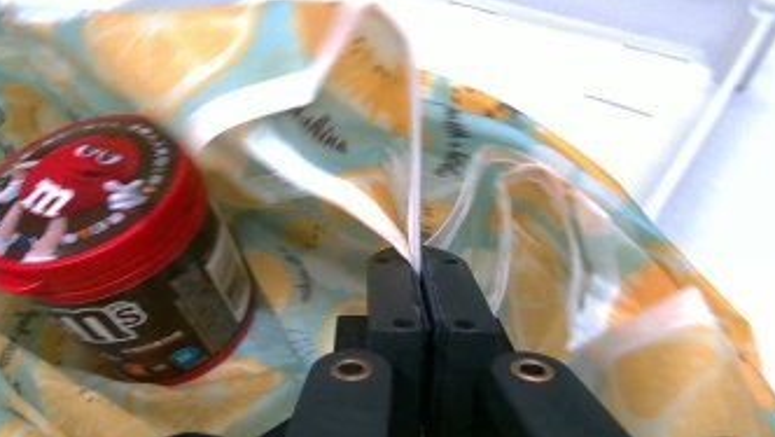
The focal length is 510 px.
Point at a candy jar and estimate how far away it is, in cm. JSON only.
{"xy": [101, 255], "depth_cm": 13.4}
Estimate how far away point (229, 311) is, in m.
0.182
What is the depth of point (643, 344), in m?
0.096
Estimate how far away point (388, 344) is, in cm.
7.9
